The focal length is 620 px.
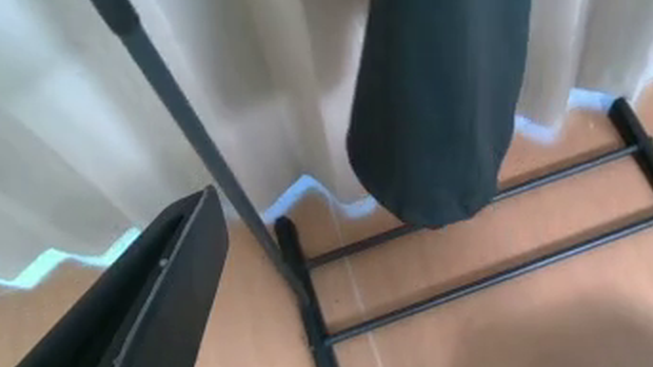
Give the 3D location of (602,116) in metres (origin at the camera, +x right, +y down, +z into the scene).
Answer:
(0.612, -0.150, 1.328)

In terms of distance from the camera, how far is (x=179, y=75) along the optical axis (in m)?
0.990

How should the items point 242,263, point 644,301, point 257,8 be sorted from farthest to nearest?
point 242,263 > point 644,301 > point 257,8

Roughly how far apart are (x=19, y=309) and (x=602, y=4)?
1.334 meters

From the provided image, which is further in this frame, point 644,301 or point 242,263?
point 242,263

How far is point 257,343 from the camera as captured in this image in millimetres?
1233

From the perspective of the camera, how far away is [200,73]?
99.9 cm

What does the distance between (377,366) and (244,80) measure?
1.865 ft

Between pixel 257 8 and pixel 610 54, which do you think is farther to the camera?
pixel 610 54

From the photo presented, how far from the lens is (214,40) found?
0.952 metres

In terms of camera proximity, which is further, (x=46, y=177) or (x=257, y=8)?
(x=46, y=177)

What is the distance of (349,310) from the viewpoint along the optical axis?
122.5 cm

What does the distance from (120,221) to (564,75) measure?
3.017 feet

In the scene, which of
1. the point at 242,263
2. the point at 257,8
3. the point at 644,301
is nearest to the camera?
the point at 257,8

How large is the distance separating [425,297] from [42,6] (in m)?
0.787

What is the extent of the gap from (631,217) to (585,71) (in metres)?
0.326

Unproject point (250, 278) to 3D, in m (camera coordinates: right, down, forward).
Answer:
(-0.153, 0.199, 1.310)

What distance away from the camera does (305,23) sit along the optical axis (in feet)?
2.899

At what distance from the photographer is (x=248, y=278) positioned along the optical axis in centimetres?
131.0

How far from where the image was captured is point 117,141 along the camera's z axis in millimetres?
1098

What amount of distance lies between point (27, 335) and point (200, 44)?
79.7 centimetres

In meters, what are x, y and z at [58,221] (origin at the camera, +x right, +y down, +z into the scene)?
(-0.502, 0.076, 1.255)

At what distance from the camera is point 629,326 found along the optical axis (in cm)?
109.0
